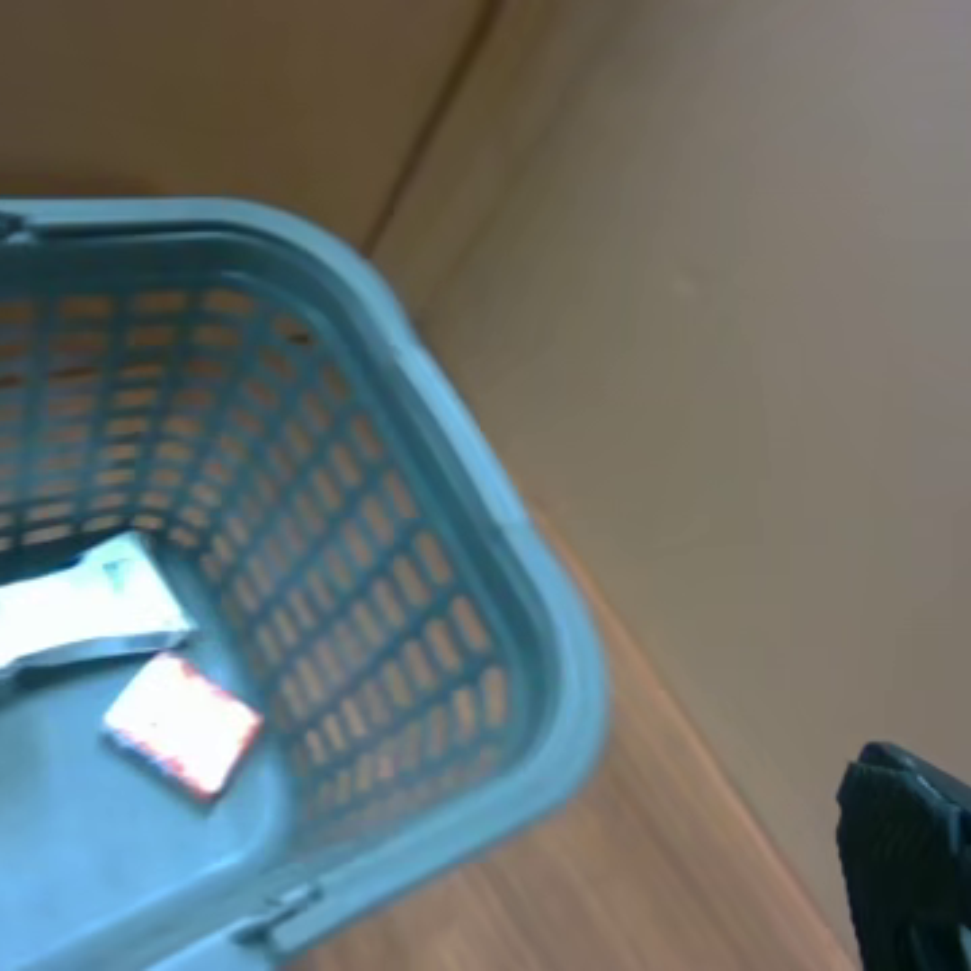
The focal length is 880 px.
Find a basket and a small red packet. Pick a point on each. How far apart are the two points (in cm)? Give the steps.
Basket: pixel (12, 378), depth ≈ 41.0 cm
Small red packet: pixel (173, 718), depth ≈ 49.4 cm
Gap in the image plane ≈ 19.0 cm
Depth gap = 49.4 - 41.0 = 8.4 cm
Distance = √(gap in the image plane² + depth gap²) = √(19.0² + 8.4²) = 20.8 cm
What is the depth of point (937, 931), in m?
0.07
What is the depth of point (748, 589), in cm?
66.0
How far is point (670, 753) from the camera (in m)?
0.71
